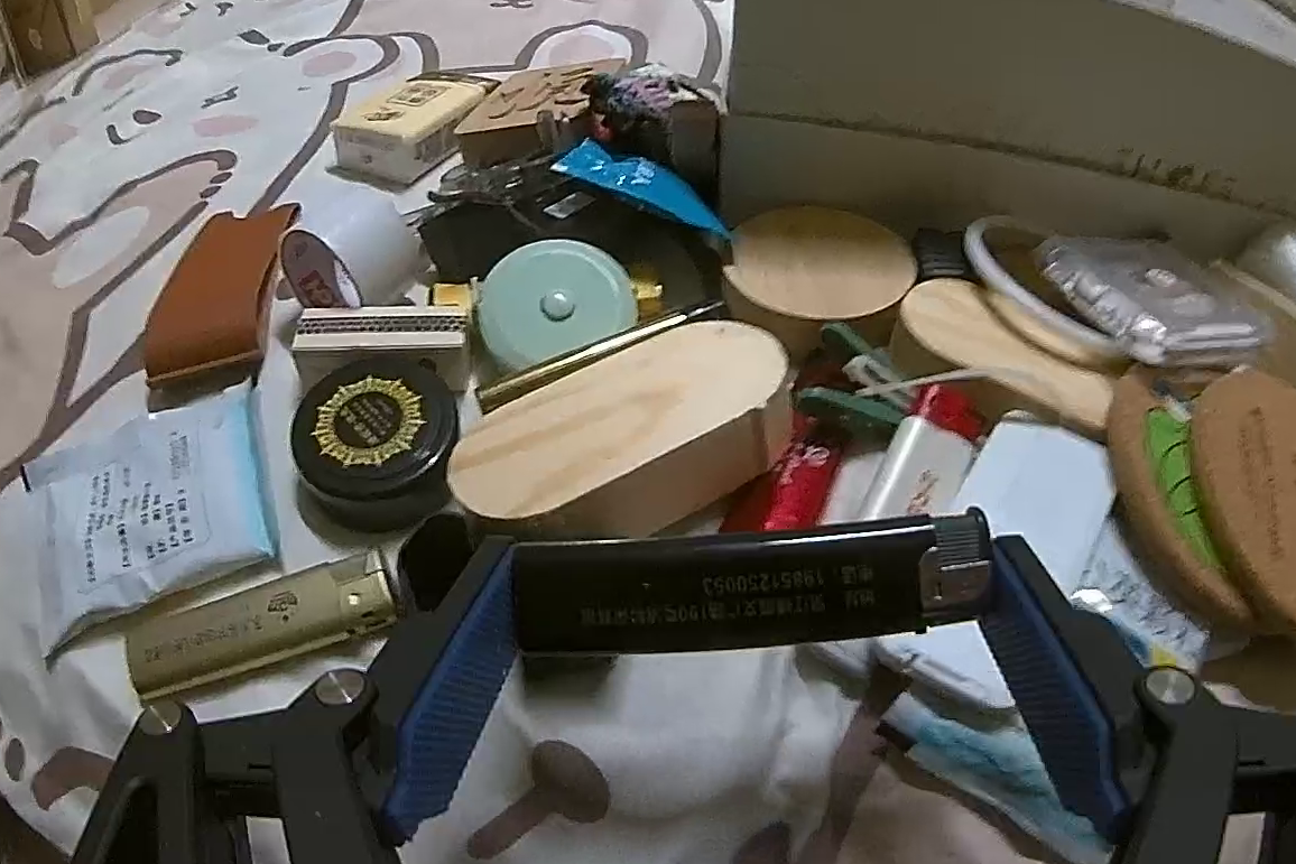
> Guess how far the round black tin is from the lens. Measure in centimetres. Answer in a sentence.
The camera is 16 centimetres from the round black tin.
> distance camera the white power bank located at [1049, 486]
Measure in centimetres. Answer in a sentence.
It's roughly 16 centimetres from the lens.
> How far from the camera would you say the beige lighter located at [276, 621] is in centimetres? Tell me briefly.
Depth: 13 centimetres.
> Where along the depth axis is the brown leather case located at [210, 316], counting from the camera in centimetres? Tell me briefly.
Depth: 18 centimetres.
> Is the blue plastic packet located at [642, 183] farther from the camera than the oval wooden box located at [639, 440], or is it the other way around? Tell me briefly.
Probably the blue plastic packet.
